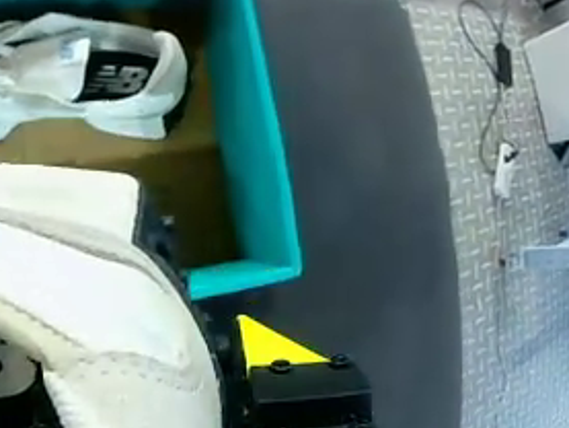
Please estimate how far the point at (x=339, y=350) lies from the point at (x=339, y=330). In millimeters, please. -> about 26 millimeters
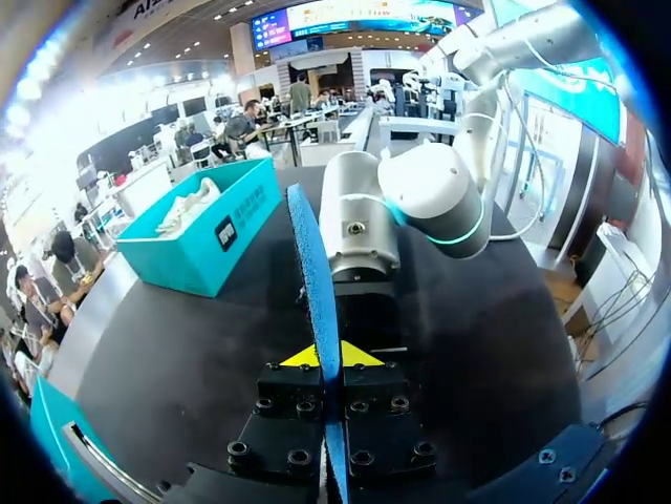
Please estimate how far the point at (x=300, y=129) lies from the point at (x=204, y=285). In millimeters, please. -> about 2954 millimeters
